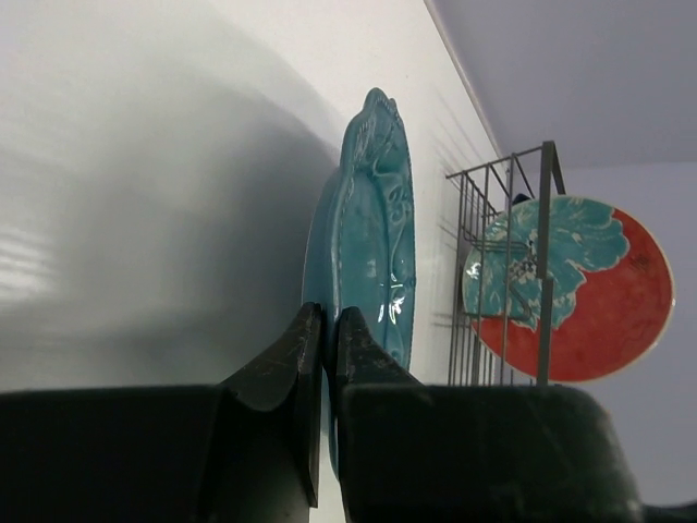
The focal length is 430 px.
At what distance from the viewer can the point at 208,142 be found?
0.187 m

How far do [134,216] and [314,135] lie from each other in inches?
5.11

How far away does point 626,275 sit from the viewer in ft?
1.498

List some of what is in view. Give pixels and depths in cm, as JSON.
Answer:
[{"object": "scalloped teal plate", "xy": [376, 234], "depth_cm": 21.4}]

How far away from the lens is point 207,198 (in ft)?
0.615

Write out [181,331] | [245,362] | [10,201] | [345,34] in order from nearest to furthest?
[10,201]
[181,331]
[245,362]
[345,34]

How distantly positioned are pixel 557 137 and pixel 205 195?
69.3 centimetres

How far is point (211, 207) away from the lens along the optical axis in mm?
189

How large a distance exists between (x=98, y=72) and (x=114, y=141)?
2.3 cm

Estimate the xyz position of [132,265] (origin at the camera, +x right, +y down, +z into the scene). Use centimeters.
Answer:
(-8.1, -0.1, 15.7)

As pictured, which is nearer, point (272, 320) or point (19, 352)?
point (19, 352)

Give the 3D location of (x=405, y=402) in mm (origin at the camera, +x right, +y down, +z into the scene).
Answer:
(4, 10, 33)

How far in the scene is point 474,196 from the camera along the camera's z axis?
1.884 feet

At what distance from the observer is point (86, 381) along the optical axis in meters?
0.143

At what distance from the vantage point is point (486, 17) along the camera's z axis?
482 mm

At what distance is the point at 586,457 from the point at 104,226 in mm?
159

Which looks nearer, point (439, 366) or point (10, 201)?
point (10, 201)

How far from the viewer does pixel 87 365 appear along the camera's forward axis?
143 mm
